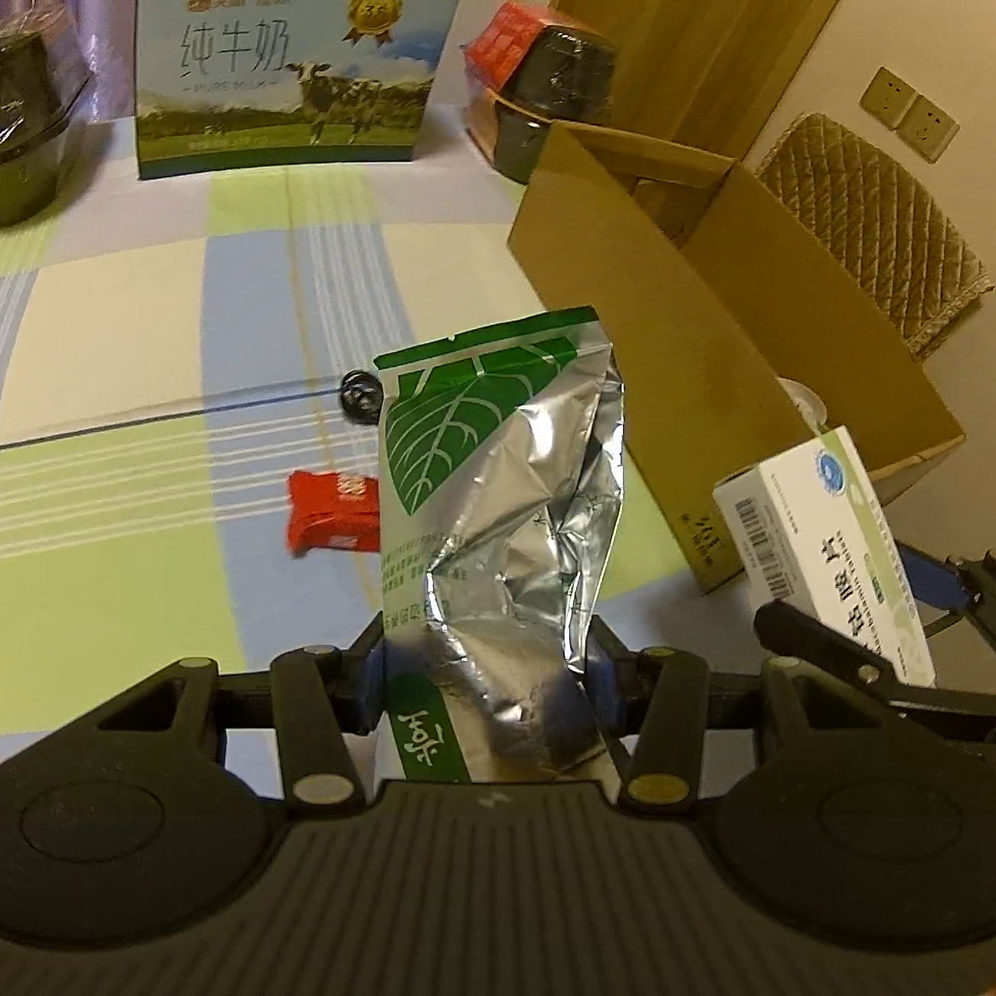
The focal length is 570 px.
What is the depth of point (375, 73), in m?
0.409
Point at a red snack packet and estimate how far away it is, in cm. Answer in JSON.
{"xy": [334, 509], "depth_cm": 28.1}
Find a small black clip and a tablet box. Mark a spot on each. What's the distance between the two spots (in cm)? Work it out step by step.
Small black clip: pixel (359, 394), depth ~ 33.5 cm
Tablet box: pixel (809, 536), depth ~ 17.6 cm
Offset across the image ~ 20.3 cm
Depth offset = 33.5 - 17.6 = 15.9 cm
Total distance = sqrt(offset across the image**2 + depth offset**2) = sqrt(20.3**2 + 15.9**2) = 25.8 cm
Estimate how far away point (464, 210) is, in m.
0.493
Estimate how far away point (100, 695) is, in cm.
21.5
